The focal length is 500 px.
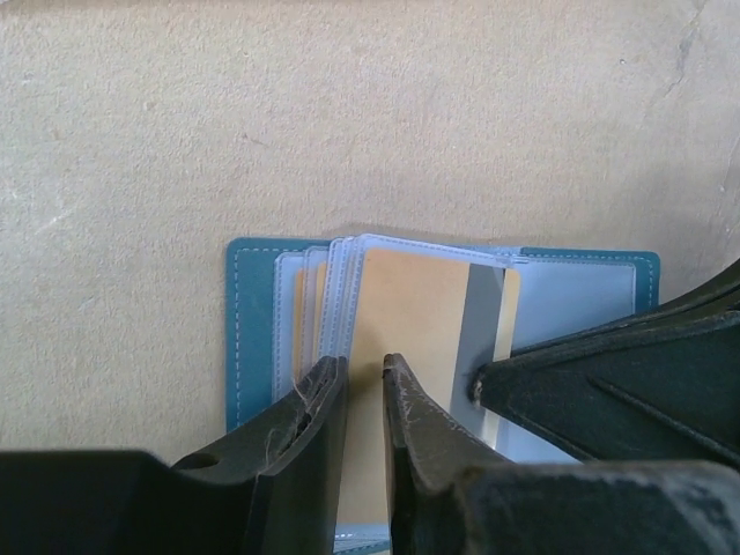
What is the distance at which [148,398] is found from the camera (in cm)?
14.4

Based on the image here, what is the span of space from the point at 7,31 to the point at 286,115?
0.070 m

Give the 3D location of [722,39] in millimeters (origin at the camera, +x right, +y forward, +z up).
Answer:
(156, 213, 106)

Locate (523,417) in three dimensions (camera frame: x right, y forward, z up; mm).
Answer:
(50, 159, -46)

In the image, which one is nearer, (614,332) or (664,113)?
(614,332)

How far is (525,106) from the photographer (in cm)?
18.1

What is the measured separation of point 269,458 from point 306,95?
114 mm

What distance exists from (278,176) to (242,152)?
1.2cm

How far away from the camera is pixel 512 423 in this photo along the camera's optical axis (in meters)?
0.175

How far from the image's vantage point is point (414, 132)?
166 millimetres

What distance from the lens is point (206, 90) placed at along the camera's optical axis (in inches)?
5.62

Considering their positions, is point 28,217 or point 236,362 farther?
point 236,362

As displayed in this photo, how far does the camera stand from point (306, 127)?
154 mm

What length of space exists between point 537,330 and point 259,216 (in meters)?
0.105

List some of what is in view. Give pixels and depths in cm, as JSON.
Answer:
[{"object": "tan card", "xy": [412, 312], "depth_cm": 16.3}]

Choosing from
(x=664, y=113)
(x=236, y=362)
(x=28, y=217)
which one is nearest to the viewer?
(x=28, y=217)

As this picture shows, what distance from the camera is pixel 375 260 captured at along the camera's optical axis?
0.159 metres

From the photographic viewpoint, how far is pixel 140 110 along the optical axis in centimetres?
13.7
